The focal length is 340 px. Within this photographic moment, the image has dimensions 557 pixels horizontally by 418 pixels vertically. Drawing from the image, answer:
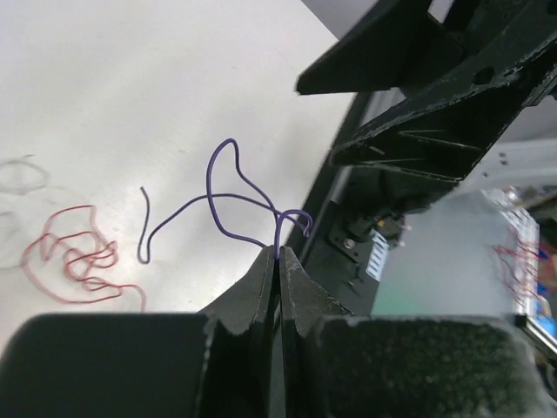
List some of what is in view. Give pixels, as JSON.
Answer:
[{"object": "purple cable", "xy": [211, 195]}]

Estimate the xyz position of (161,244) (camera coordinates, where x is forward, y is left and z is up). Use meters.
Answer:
(0.357, 0.125, -0.031)

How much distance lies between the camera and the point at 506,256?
74.1 cm

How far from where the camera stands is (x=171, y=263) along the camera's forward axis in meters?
0.358

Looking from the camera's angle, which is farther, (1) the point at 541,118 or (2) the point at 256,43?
(1) the point at 541,118

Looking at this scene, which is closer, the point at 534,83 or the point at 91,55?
the point at 534,83

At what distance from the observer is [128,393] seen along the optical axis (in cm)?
2.9

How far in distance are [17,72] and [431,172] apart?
37.7 centimetres

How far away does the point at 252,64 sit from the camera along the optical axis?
1.595ft

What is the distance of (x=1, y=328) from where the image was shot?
273 mm

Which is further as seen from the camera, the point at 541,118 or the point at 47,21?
the point at 541,118

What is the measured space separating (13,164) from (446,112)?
34.9 cm

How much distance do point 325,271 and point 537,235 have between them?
70.1 centimetres

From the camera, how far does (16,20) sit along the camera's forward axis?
33.2 centimetres

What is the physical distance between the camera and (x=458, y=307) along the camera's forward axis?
61.1cm

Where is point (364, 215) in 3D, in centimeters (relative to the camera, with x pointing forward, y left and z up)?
(50.7, -12.4, -0.2)

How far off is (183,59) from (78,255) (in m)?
0.265

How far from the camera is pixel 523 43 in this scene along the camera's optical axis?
14.6 cm
